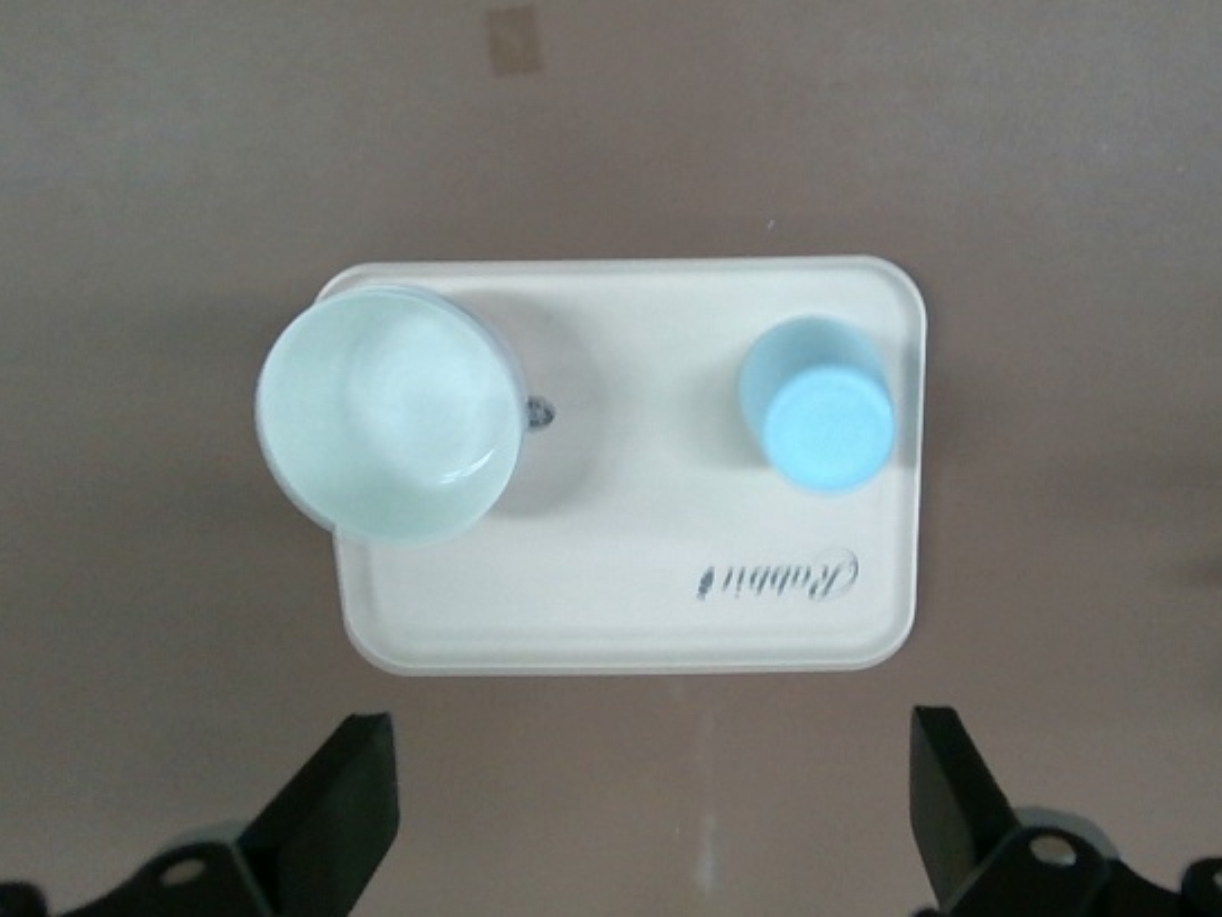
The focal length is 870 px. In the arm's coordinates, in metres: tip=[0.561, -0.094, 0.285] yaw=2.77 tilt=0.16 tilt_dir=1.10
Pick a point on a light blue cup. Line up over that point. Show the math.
Light blue cup: at (818, 407)
Spot straight below the gripper: (700, 379)
Offset right in the image ≈ 0.051 m
Offset up in the image ≈ 0.008 m (measured in the arm's xy plane; from this camera angle, the point appears below the landing spot)
Image right, in the arm's axes = (cos(yaw), sin(yaw)) = (cos(2.77), sin(2.77)) = (-0.932, 0.363)
Image up, in the arm's axes = (-sin(yaw), cos(yaw)) = (-0.363, -0.932)
Move = offset right × image right + offset up × image up = 0.051 × (-0.932, 0.363) + 0.008 × (-0.363, -0.932) = (-0.050, 0.011) m
Target = tip + move = (0.561, -0.094) + (-0.050, 0.011) = (0.511, -0.083) m
Length of the move = √((-0.050)² + 0.011²) = 0.051 m
Already lined up (within 0.02 m)? 0.051 ≥ 0.02, so no
